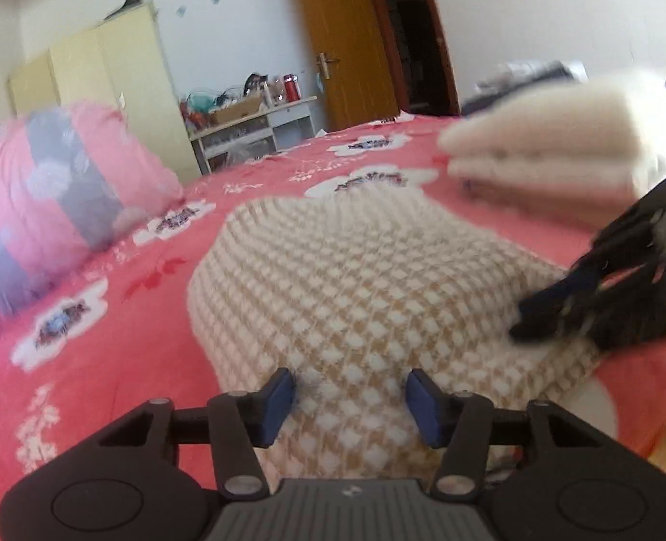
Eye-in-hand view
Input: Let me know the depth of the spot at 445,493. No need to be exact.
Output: Roughly 5 cm.
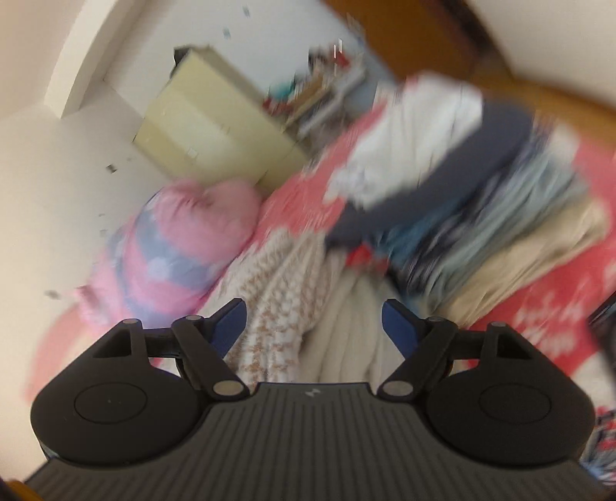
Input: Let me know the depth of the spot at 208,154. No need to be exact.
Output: Roughly 231 cm.
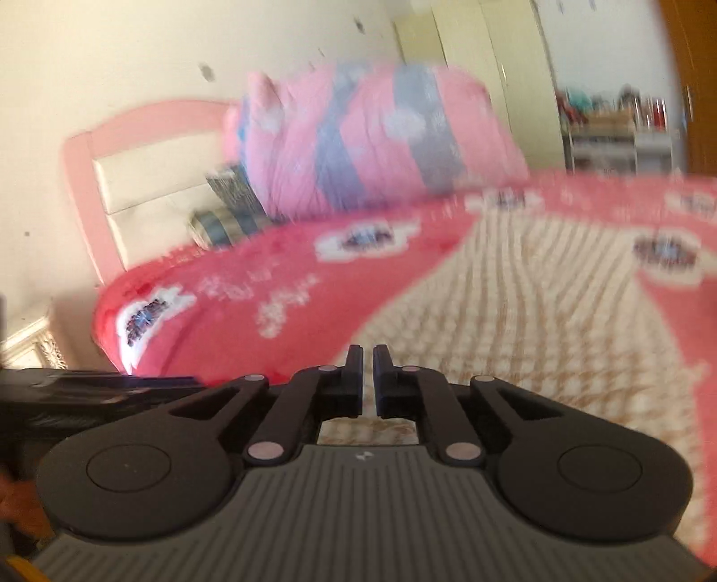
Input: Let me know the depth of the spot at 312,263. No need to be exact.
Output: Roughly 67 cm.
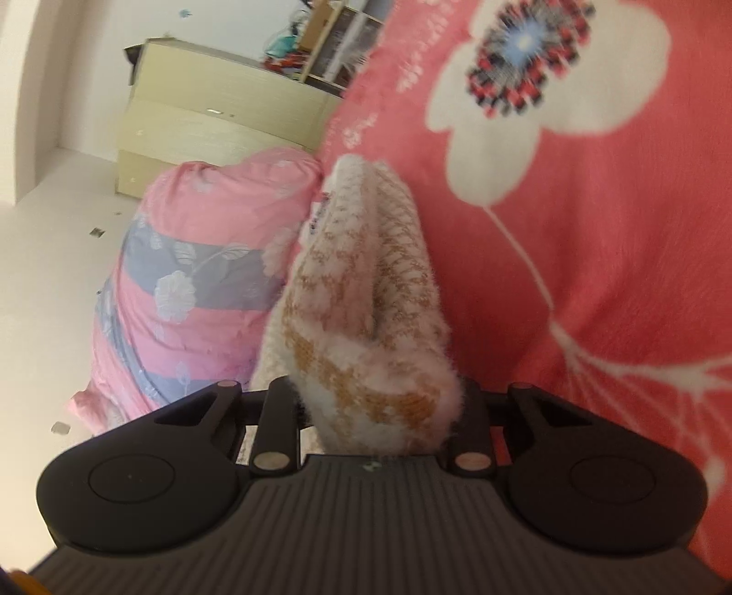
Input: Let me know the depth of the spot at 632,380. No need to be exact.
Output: Roughly 8 cm.
